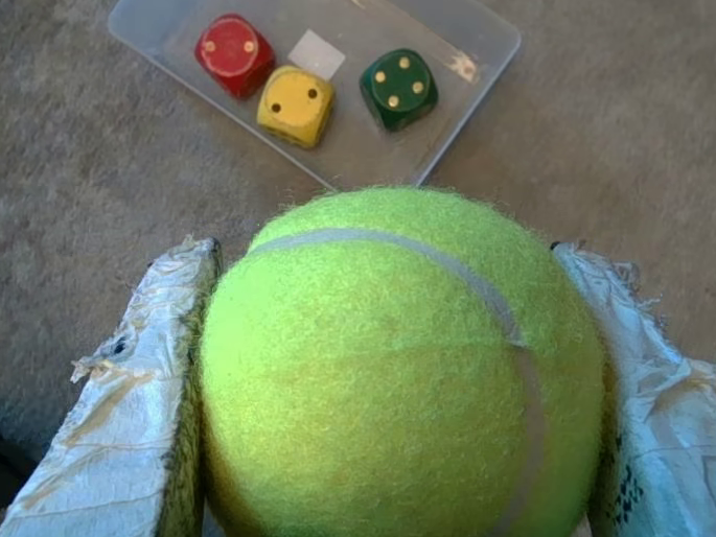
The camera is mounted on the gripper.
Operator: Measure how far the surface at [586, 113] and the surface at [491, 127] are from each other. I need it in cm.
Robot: 8.2 cm
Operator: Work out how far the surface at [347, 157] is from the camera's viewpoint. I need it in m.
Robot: 0.581 m
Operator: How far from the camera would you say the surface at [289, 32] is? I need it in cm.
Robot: 58.2 cm
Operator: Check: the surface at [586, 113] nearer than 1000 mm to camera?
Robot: yes
